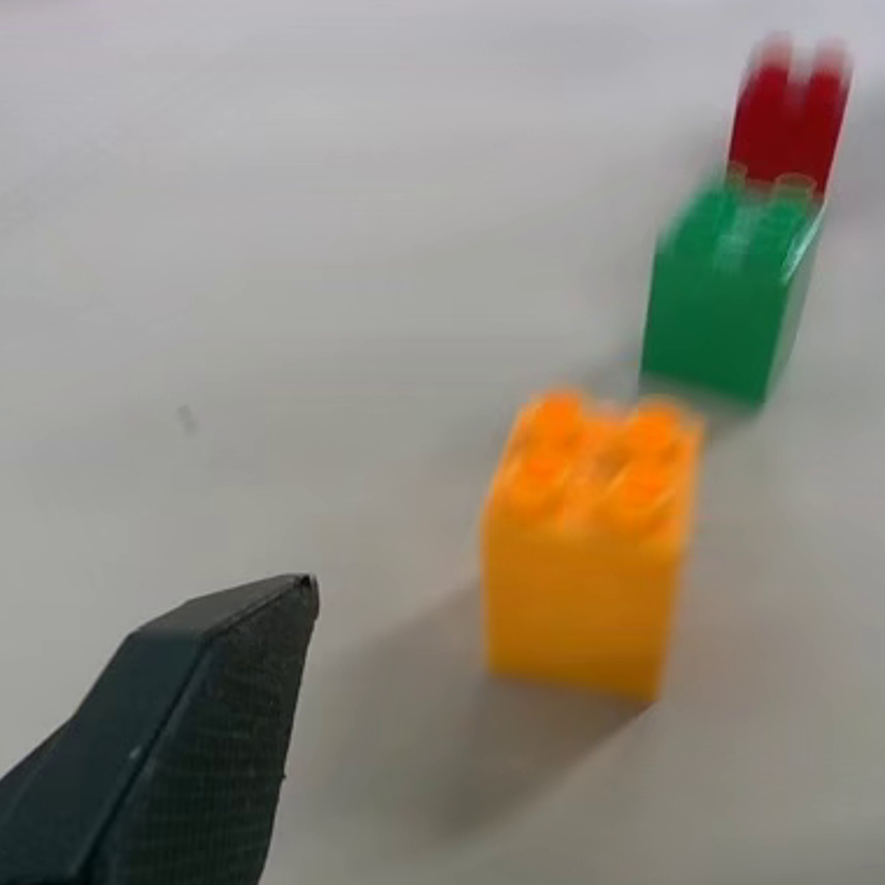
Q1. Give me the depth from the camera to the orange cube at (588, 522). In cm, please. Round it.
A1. 15

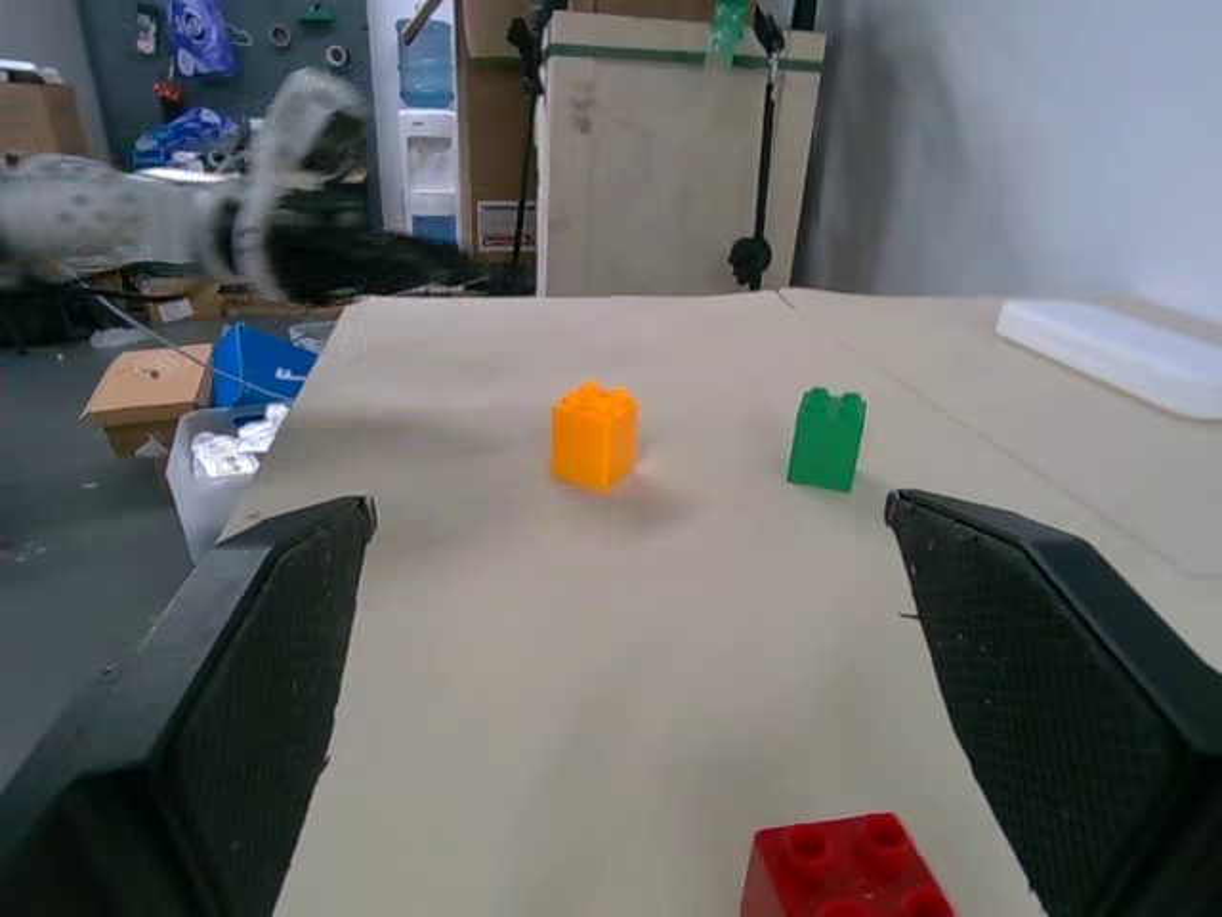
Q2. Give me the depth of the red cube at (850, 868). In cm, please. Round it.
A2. 14

